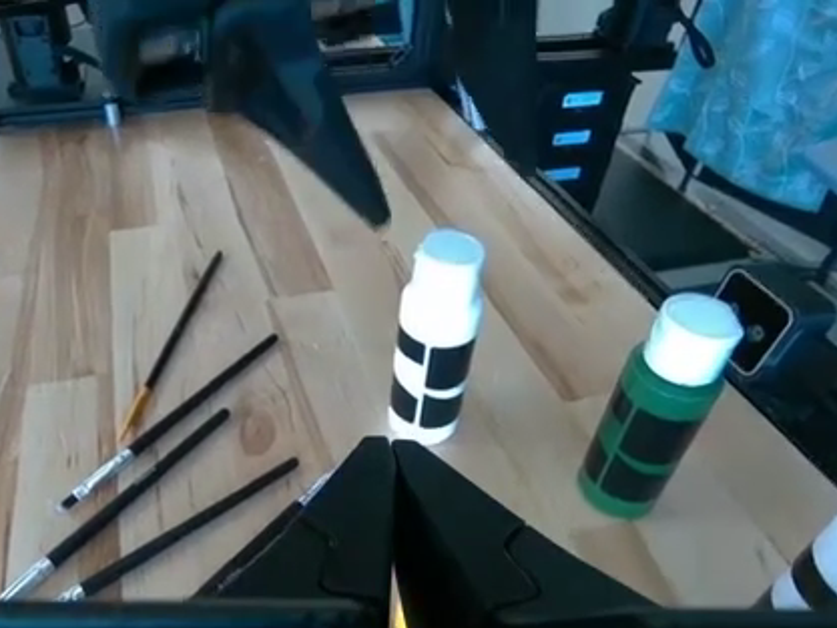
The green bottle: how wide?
About 3.1 cm.
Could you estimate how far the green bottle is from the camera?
Roughly 23.2 cm.
